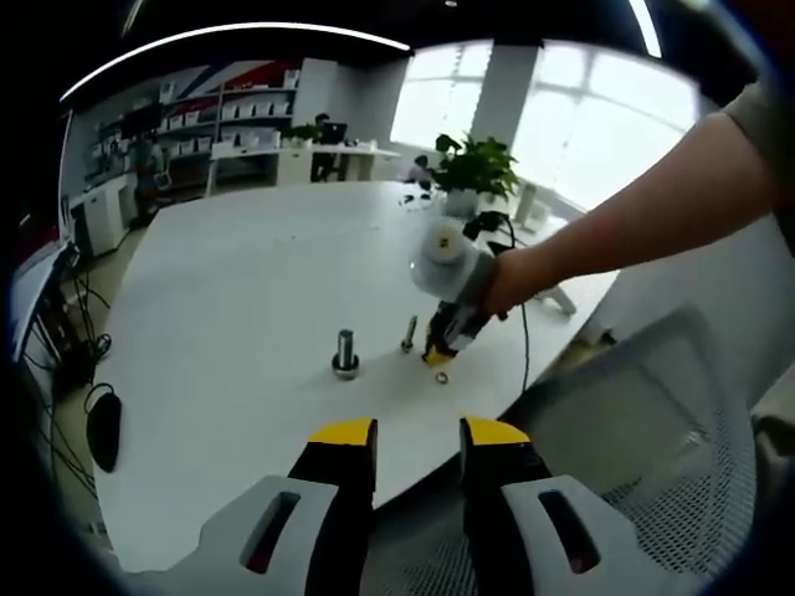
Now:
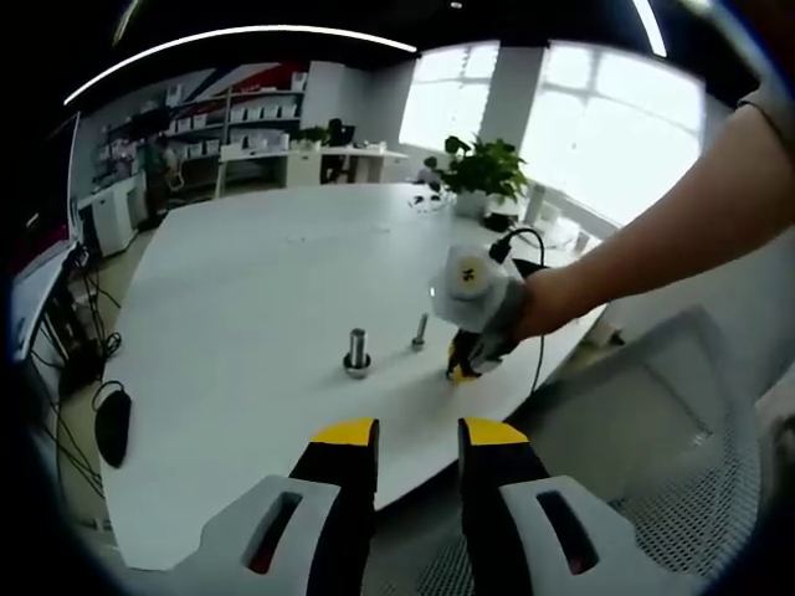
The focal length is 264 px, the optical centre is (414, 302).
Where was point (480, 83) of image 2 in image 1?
[472, 82]
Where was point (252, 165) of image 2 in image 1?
[243, 163]
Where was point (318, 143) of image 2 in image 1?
[309, 141]
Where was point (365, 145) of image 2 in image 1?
[356, 144]
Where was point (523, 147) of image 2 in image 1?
[515, 146]
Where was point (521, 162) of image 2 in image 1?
[512, 160]
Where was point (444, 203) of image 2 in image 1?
[434, 201]
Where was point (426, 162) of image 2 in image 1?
[417, 160]
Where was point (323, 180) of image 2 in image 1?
[314, 178]
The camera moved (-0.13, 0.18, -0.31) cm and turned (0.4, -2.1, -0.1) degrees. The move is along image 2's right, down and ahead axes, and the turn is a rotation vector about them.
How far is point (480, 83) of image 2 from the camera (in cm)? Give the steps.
In image 1: (472, 82)
Lens distortion: too large to triangulate
Depth: about 253.8 cm
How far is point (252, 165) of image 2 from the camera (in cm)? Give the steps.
In image 1: (243, 163)
Lens distortion: too large to triangulate
Depth: about 368.7 cm
